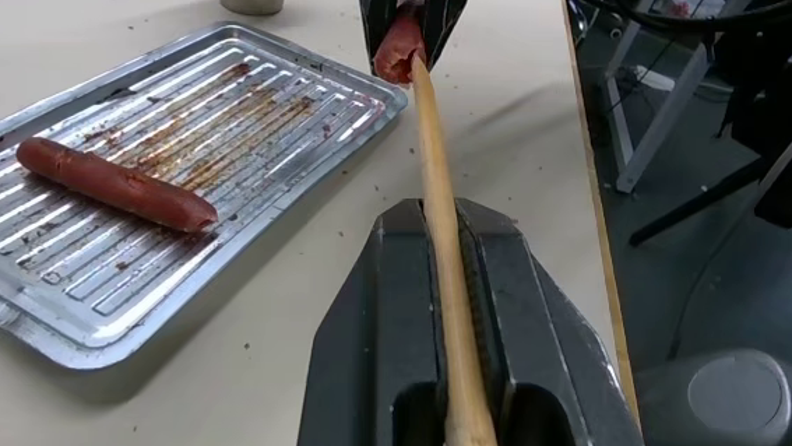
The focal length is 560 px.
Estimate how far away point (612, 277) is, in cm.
25.6
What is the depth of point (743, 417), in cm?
33.2
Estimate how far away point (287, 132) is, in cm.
29.9
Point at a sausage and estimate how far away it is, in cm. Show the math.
Position in the image: (122, 188)
Endpoints: (109, 205), (124, 167)
Apparent span = √((124 - 109)² + (205 - 167)²) = 41 px
Physical span ≈ 1.7 cm
Depth = focal length × physical span / apparent span = 560 × 1.7 / 41 = 23.2 cm
